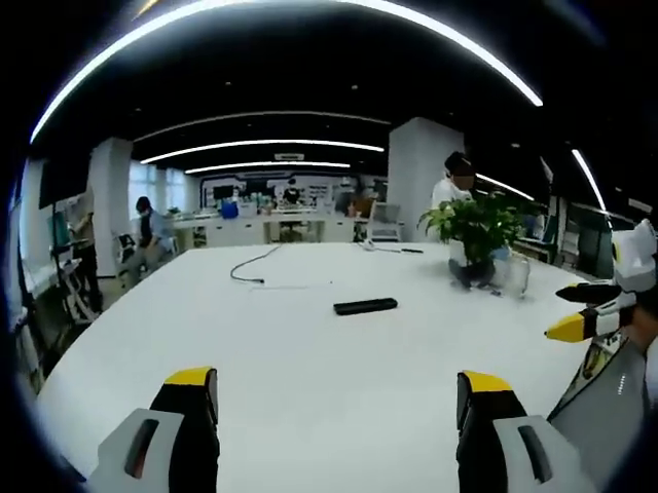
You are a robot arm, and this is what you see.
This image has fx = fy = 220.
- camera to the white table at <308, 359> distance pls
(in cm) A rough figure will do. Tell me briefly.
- Relative to the camera, the white table at <308, 359> sits at a depth of 32 cm.
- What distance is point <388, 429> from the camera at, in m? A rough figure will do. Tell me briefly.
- Point <388, 429> lies at roughly 0.19 m from the camera.
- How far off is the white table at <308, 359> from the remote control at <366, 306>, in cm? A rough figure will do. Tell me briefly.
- distance from the remote control at <366, 306> to the white table at <308, 359> is roughly 20 cm
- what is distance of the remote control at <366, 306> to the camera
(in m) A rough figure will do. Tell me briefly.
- Measured from the camera, the remote control at <366, 306> is 0.47 m away.
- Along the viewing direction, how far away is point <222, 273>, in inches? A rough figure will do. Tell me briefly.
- From where the picture was taken, point <222, 273> is about 26 in away.
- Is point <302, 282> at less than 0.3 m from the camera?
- nope
